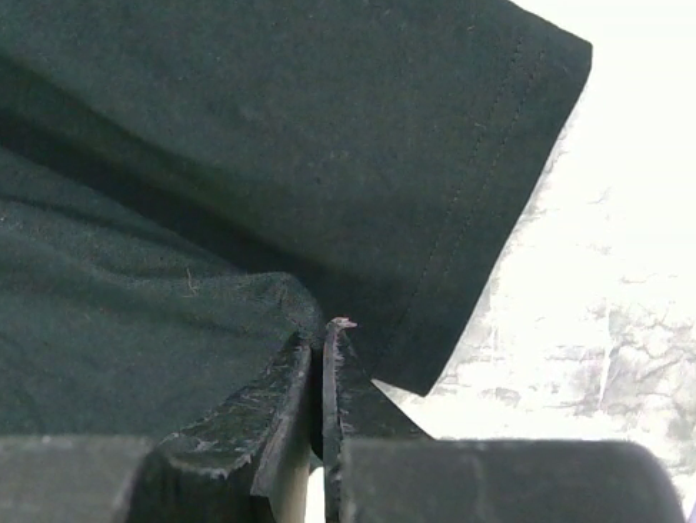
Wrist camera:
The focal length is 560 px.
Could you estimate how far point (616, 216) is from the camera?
Close to 18.1 centimetres.
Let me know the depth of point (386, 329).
18.7 centimetres, roughly.
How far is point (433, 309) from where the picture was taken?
It's 18.6 centimetres away.
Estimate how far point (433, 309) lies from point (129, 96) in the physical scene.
That's roughly 11.7 centimetres.
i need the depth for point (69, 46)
About 16.9 centimetres.
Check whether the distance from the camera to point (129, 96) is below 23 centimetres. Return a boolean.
True
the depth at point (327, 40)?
17.0 centimetres or so.
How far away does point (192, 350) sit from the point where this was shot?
Somewhere near 18.5 centimetres.
